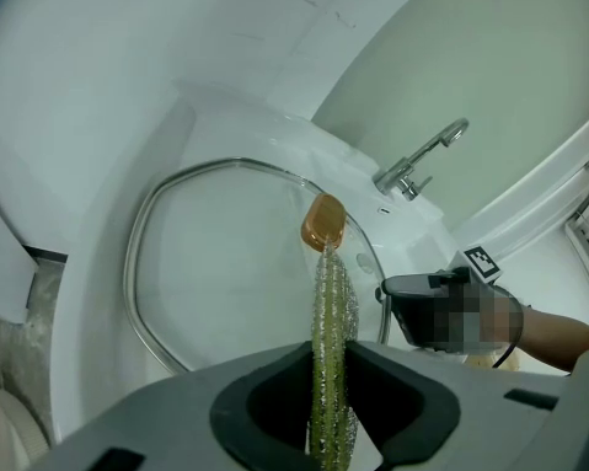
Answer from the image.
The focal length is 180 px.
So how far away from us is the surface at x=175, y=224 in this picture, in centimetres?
15.5 centimetres, roughly.
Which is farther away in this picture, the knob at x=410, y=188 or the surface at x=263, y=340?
The knob at x=410, y=188, it's more distant.
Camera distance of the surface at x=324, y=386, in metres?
Close to 0.072 metres.
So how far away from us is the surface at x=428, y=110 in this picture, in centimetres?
I'd estimate 45.5 centimetres.
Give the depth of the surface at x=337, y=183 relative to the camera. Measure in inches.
14.5 inches or so.
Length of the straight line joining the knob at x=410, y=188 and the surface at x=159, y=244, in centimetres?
Best guess: 50.6 centimetres.
